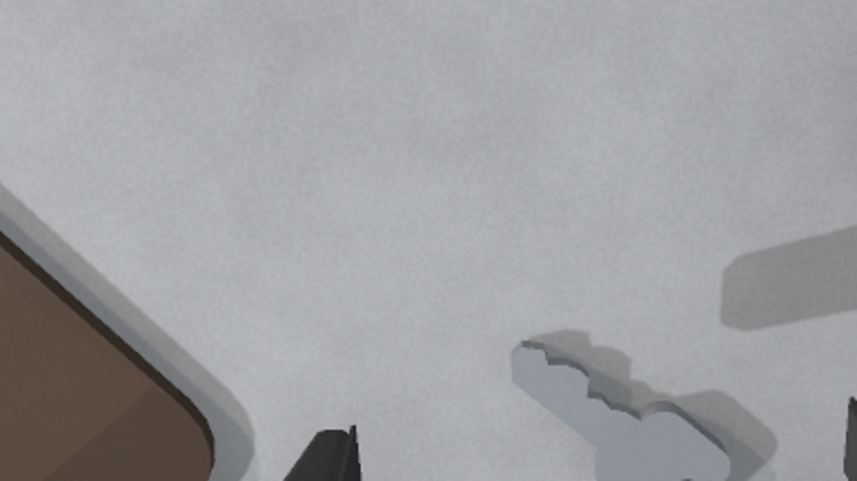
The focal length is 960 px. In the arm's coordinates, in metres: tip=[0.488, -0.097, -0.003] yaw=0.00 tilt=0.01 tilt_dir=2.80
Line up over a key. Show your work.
Key: at (628, 439)
Where the gripper would land: (589, 363)
Gap right in the image ≈ 0.006 m
Gap up in the image ≈ -0.013 m
Image right, in the arm's axes = (cos(yaw), sin(yaw)) = (cos(0.00), sin(0.00)) = (1.000, 0.000)
Image up, in the arm's axes = (-sin(yaw), cos(yaw)) = (0.000, 1.000)
Move = gap right · image right + gap up · image up = 0.006 · (1.000, 0.000) + (-0.013) · (0.000, 1.000) = (0.006, -0.013) m
Goal = tip + move = (0.488, -0.097) + (0.006, -0.013) = (0.494, -0.110) m
Distance to move = √(0.006² + (-0.013)²) = 0.014 m
Lined up already (within 0.02 m)? 0.014 < 0.02, so yes
